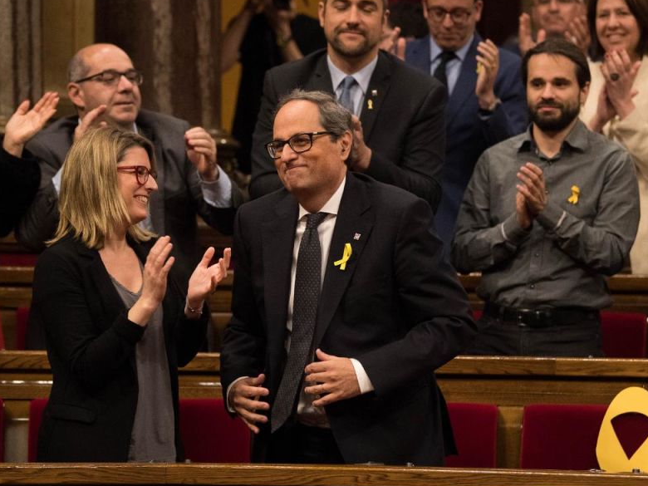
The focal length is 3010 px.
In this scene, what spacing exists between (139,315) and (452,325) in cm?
64

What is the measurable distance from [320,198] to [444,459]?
1.96 ft

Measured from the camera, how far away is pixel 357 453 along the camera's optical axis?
5.99 m

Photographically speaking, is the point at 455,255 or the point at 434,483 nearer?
the point at 434,483

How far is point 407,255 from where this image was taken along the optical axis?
6092mm

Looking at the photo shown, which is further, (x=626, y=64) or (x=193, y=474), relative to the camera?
(x=626, y=64)

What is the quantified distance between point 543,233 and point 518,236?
12 cm

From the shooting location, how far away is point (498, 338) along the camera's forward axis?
26.4 feet

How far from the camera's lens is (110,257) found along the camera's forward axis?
6.52m

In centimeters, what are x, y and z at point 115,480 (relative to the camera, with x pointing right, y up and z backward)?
(-38, -43, -545)

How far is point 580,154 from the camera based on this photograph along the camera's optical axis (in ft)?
26.7

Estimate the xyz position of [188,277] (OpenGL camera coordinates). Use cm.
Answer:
(-35, -9, -785)

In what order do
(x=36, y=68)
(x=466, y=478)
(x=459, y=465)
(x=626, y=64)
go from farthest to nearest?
1. (x=36, y=68)
2. (x=626, y=64)
3. (x=459, y=465)
4. (x=466, y=478)

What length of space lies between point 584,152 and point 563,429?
48.3 inches

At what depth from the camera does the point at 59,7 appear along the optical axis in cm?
1316

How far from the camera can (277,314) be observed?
6.18 metres

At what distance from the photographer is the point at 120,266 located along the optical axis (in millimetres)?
6527

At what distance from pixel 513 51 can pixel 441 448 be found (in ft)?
17.0

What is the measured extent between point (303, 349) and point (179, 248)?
2078mm

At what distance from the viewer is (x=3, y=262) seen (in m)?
11.2

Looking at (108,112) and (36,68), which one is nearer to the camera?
(108,112)

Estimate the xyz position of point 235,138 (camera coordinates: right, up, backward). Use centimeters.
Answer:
(-39, 47, -1340)

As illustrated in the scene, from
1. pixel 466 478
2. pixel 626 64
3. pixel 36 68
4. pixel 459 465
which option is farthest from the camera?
pixel 36 68
